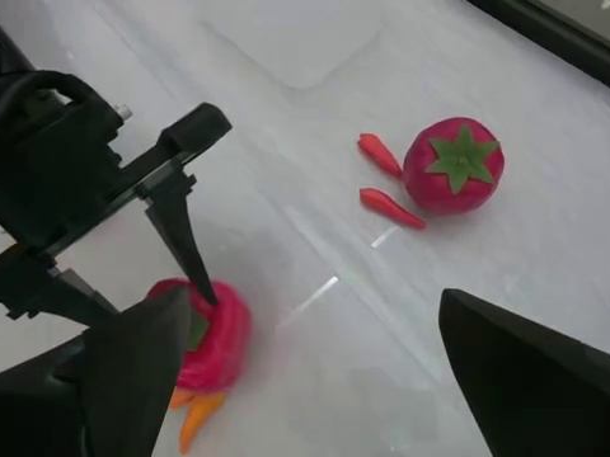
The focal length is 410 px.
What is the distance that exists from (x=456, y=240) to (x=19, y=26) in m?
0.544

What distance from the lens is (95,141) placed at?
175 mm

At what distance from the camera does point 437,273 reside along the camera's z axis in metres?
0.313

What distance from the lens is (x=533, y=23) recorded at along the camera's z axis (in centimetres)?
37.4

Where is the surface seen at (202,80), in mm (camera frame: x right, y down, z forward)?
(-102, -147, 406)

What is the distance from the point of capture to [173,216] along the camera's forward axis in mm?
228

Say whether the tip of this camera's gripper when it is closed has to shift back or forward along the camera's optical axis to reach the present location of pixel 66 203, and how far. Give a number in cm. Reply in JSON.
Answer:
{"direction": "forward", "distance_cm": 6.6}

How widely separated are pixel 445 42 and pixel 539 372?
0.379m

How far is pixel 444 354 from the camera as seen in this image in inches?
11.48

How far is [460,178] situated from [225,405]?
0.744 ft

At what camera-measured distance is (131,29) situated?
44.5 centimetres

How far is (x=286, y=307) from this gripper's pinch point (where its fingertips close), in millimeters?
211

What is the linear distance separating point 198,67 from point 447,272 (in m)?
0.306

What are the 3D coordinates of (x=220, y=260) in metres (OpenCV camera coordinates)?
(-0.070, 0.027, 0.335)

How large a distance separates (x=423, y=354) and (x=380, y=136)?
0.181 m

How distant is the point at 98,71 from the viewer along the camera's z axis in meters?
0.428

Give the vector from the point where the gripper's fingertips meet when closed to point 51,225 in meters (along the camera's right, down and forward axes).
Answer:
(-0.120, -0.021, 0.071)

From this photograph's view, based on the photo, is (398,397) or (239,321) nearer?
(239,321)

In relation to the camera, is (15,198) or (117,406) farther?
(15,198)

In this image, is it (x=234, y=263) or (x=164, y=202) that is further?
(x=234, y=263)

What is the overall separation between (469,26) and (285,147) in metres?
0.208

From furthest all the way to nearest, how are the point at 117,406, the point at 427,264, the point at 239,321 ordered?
1. the point at 427,264
2. the point at 239,321
3. the point at 117,406

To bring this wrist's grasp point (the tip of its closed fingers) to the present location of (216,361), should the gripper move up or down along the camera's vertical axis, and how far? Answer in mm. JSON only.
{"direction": "down", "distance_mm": 61}

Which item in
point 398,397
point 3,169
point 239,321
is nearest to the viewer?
point 3,169

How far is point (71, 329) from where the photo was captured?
1.080 ft

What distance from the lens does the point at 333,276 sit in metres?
0.320

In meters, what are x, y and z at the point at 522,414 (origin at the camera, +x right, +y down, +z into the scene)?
(0.040, 0.035, 0.078)
